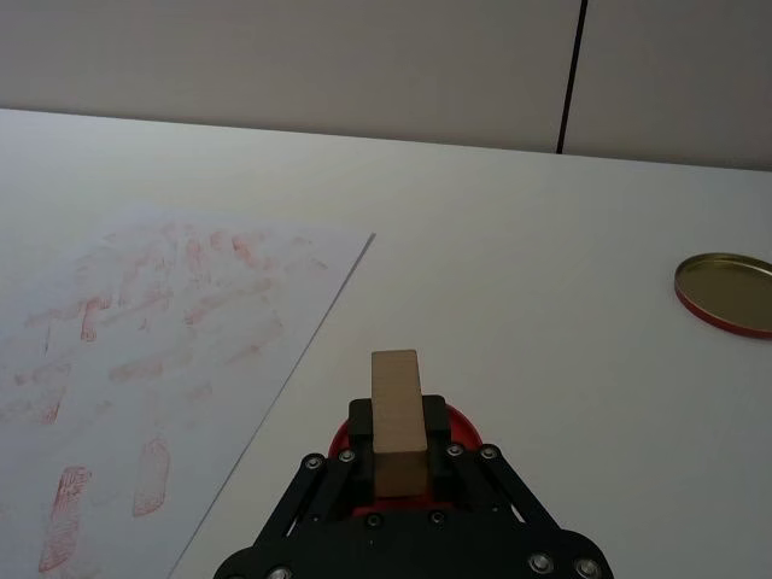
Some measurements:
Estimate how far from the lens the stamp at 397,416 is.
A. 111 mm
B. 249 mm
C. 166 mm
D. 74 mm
C.
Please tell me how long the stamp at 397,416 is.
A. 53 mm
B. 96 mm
A.
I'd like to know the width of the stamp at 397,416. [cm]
1.8 cm.
